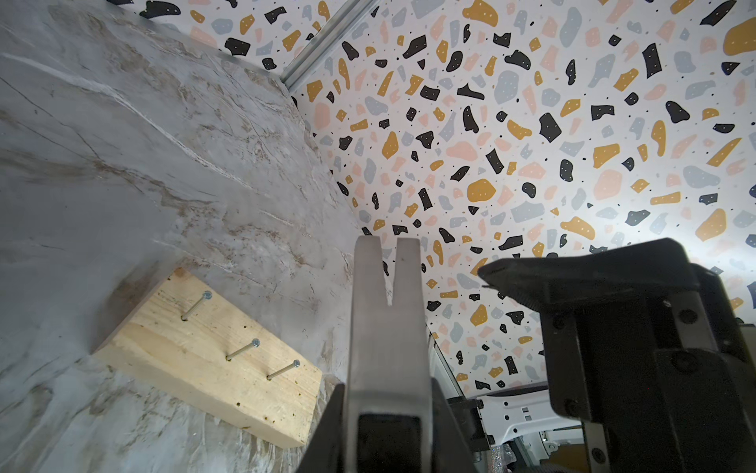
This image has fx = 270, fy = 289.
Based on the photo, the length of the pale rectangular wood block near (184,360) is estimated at 20.2 cm.
